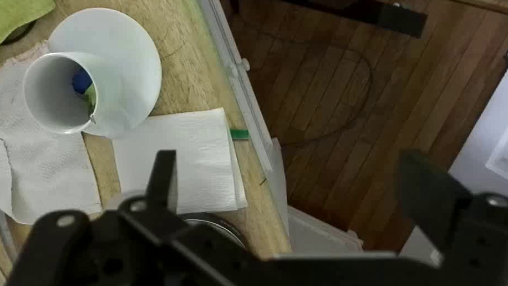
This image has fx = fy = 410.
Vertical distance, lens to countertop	21.2 in.
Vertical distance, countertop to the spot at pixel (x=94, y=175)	0.0 in.
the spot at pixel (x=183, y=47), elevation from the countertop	0.0 in.
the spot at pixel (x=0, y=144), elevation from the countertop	1.4 in.
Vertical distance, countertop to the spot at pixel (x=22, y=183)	0.7 in.
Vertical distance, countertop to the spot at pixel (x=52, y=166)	0.7 in.
